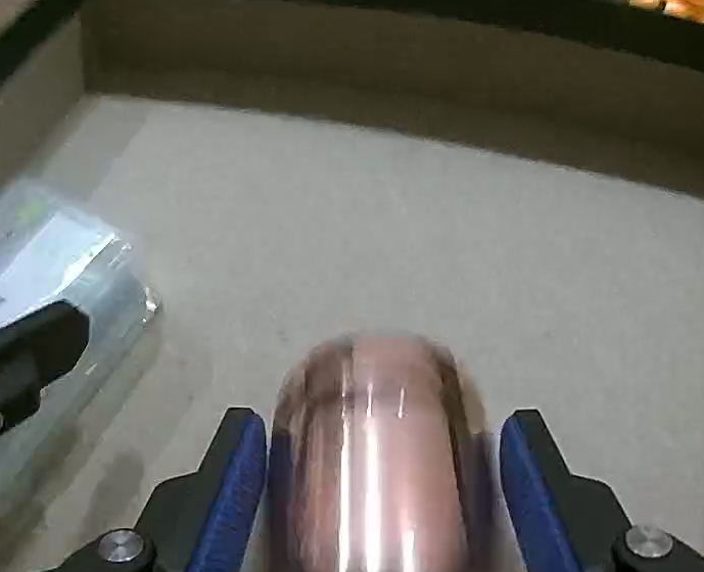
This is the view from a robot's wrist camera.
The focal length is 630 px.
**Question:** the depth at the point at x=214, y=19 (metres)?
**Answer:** 0.223 metres.

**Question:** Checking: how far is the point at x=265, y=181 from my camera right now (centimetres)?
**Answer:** 21.1 centimetres.

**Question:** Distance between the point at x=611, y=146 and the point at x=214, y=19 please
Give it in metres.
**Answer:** 0.154 metres.

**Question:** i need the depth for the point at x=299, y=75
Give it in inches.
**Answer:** 9.0 inches.

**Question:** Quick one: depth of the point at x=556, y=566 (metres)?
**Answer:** 0.075 metres.

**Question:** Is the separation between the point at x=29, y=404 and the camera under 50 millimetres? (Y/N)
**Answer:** N.

